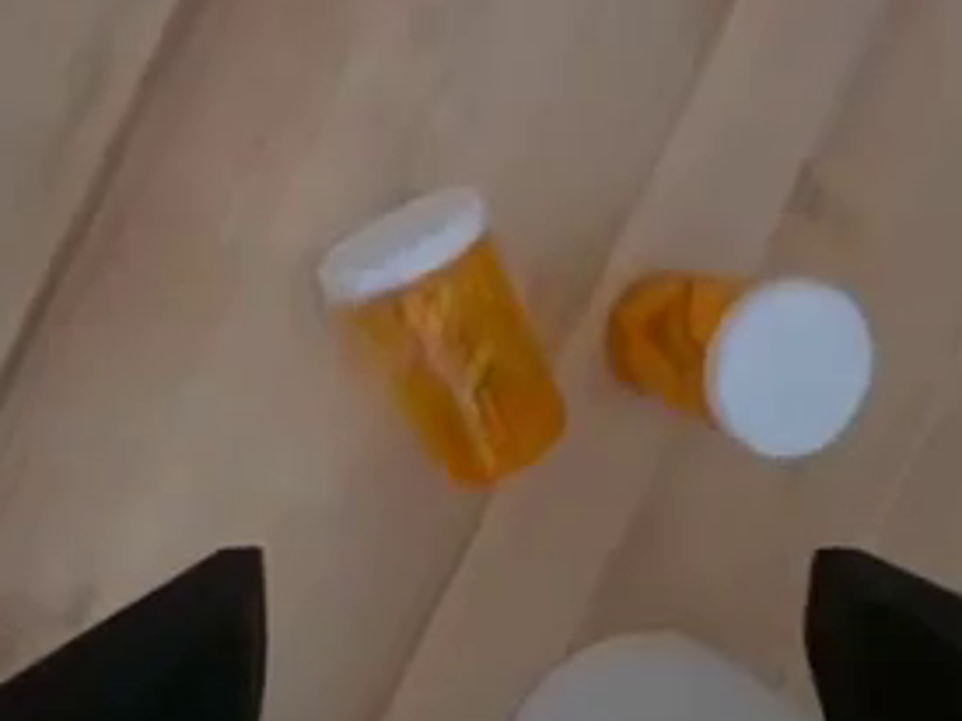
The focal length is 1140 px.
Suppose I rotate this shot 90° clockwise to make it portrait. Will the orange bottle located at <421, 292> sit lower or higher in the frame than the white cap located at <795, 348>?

Higher

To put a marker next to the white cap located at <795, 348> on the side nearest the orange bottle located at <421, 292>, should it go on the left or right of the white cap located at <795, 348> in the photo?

Left

